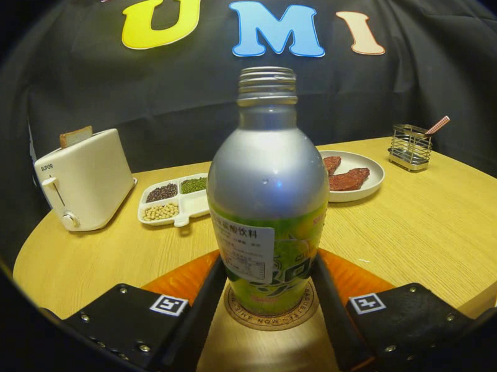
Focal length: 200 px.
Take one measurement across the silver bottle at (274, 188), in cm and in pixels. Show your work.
Actual size: about 5.6 cm
Opposite edges: (209, 200), (327, 179)
Size in the image = sqrt((327 - 209)^2 + (200 - 179)^2) = 120 px
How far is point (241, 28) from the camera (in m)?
0.464
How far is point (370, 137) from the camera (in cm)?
75.3
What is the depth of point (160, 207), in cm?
30.3
